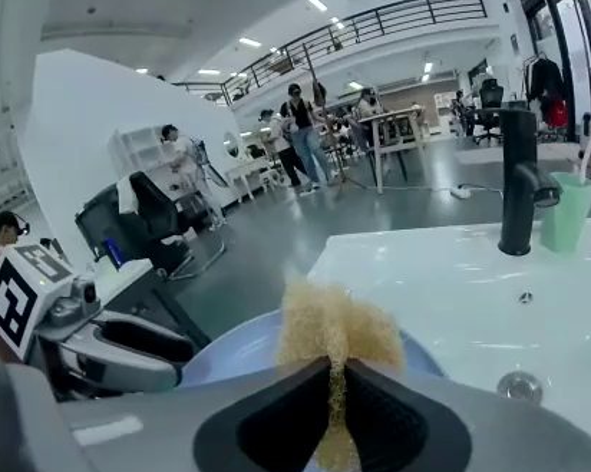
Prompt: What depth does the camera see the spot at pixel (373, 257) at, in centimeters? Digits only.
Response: 31.1

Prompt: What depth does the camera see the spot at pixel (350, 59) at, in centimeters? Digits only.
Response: 414.1

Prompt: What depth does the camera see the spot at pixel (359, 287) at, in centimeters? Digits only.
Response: 27.0

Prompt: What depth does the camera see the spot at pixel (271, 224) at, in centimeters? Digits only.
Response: 236.7

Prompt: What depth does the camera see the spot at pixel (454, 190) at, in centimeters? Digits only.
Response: 145.1

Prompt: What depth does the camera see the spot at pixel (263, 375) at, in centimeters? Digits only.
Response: 8.2

